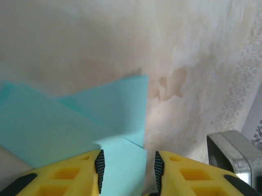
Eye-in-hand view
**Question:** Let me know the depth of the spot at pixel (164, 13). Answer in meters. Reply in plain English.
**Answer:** The distance from the camera to the spot at pixel (164, 13) is 0.093 m.

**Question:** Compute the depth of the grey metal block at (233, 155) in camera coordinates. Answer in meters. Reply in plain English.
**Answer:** The camera sees the grey metal block at (233, 155) at a depth of 0.103 m.

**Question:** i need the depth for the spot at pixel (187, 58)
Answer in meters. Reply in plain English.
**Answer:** The photo places the spot at pixel (187, 58) at a depth of 0.130 m.

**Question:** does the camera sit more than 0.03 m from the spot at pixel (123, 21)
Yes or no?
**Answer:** Yes.

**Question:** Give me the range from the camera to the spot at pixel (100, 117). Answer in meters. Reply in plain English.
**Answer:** The camera is separated from the spot at pixel (100, 117) by 0.085 m.

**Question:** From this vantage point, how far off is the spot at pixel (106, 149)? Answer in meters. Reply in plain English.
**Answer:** The range from the camera to the spot at pixel (106, 149) is 0.096 m.

